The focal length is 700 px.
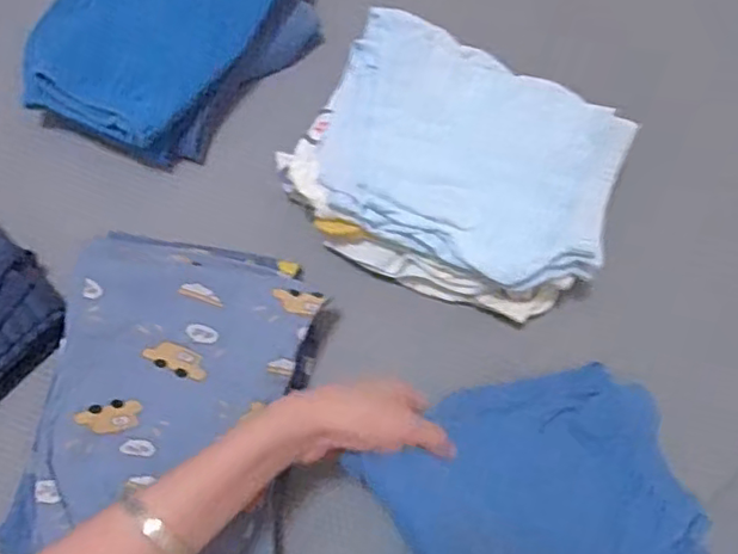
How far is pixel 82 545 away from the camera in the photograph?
321 mm

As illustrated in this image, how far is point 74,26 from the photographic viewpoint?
1.932 ft

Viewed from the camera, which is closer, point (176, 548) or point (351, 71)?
point (176, 548)

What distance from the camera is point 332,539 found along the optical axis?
0.538 m

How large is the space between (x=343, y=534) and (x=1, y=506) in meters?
0.269

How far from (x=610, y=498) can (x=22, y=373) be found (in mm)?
457

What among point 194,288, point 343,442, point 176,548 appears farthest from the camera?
point 194,288

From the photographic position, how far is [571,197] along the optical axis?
582 mm

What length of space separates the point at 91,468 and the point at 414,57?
418 mm

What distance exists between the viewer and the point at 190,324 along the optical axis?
510mm

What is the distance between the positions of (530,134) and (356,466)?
0.325m

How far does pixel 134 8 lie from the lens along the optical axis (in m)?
0.603

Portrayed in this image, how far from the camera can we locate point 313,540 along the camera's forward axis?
536mm

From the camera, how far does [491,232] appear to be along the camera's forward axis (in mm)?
568

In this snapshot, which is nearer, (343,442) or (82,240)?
(343,442)

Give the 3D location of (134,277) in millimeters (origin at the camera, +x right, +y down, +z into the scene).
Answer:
(-177, 0, 509)

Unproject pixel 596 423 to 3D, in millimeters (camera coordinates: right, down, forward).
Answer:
(165, 108, 530)

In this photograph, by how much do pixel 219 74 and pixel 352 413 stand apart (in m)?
0.332

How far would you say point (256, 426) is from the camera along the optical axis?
379mm

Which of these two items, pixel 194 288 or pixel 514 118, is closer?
pixel 194 288

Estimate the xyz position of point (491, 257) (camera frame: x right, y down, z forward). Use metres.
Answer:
(0.093, -0.015, 0.554)

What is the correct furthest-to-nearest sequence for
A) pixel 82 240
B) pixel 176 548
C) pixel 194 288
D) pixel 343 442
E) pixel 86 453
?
pixel 82 240 → pixel 194 288 → pixel 86 453 → pixel 343 442 → pixel 176 548

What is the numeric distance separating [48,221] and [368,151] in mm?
313
